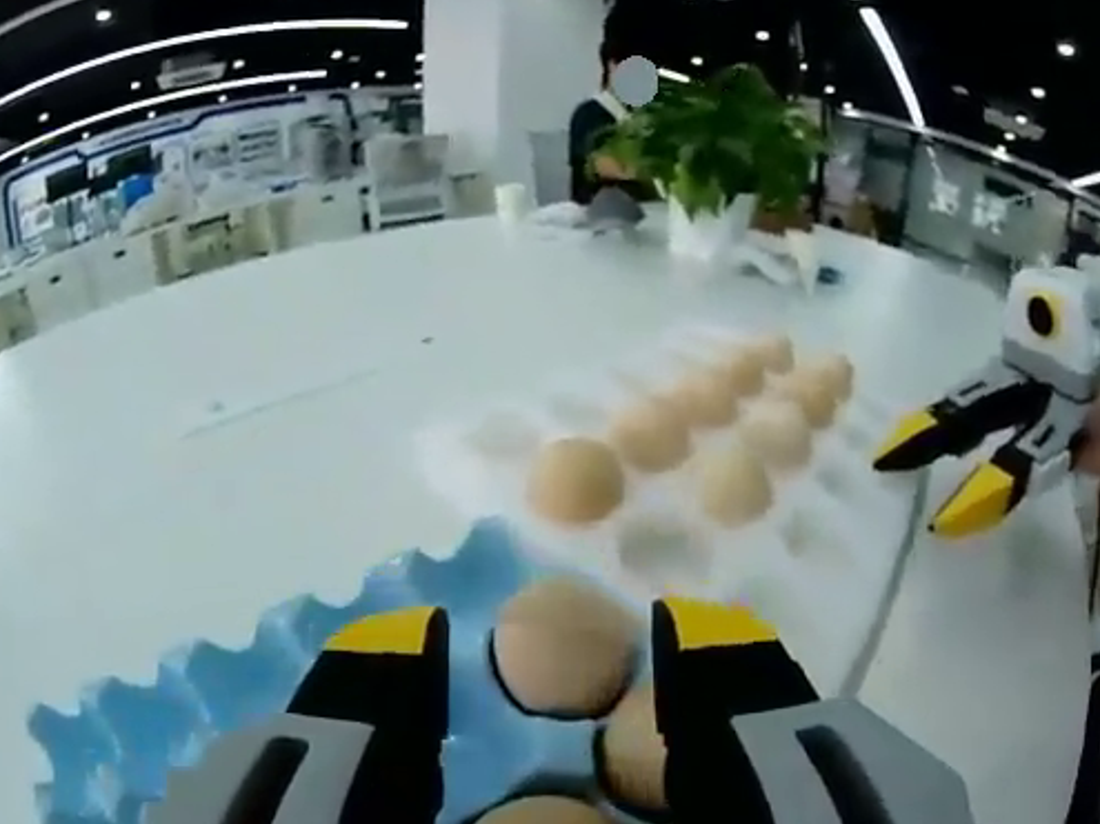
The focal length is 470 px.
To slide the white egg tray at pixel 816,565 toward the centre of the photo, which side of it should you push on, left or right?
Right

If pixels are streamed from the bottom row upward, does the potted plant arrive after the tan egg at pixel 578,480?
Yes

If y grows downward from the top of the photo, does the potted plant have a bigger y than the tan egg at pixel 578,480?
No

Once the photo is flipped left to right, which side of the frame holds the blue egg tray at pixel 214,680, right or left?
Right

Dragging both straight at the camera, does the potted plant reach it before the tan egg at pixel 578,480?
No

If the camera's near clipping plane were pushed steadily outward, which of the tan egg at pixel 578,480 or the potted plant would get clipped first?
The tan egg

